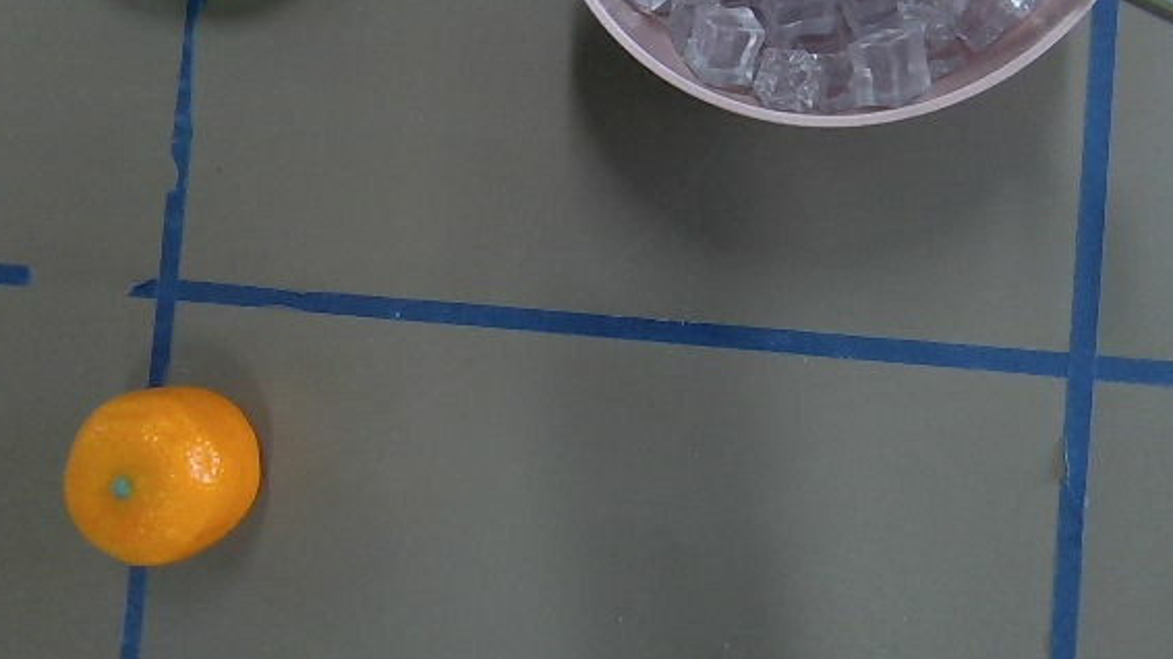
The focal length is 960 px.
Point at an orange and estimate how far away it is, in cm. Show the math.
Position in the image: (162, 479)
Edge pixels: (162, 388), (162, 562)
Apparent size = 562 - 388 = 174 px
True size ≈ 7.1 cm
Distance from the camera = focal length × true size / apparent size = 960 × 7.1 / 174 = 39.2 cm
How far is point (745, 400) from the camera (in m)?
0.403
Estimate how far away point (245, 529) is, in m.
0.434
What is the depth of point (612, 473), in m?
0.410
